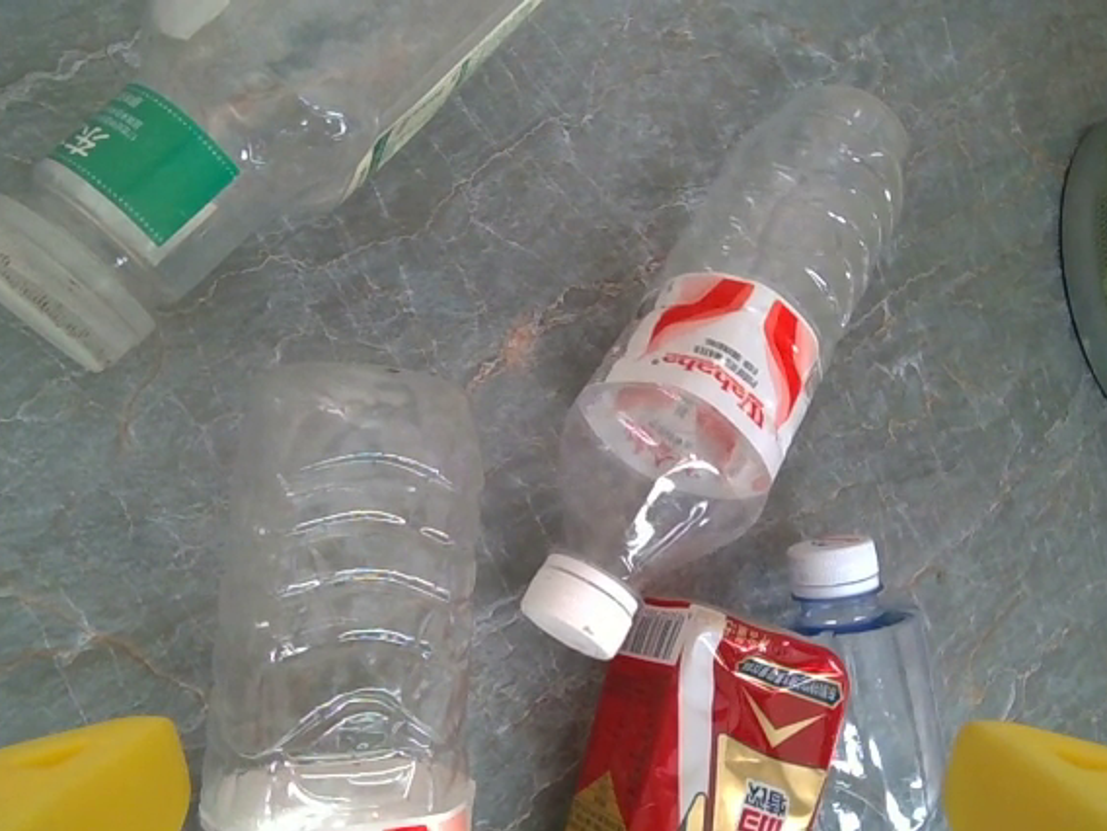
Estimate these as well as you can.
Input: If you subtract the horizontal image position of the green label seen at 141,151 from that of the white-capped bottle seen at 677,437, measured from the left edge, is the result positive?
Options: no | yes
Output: yes
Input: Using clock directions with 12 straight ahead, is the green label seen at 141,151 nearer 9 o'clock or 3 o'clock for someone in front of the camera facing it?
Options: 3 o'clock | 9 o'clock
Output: 3 o'clock
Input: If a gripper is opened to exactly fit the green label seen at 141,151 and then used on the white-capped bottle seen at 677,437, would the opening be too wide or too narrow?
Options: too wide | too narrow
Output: too narrow
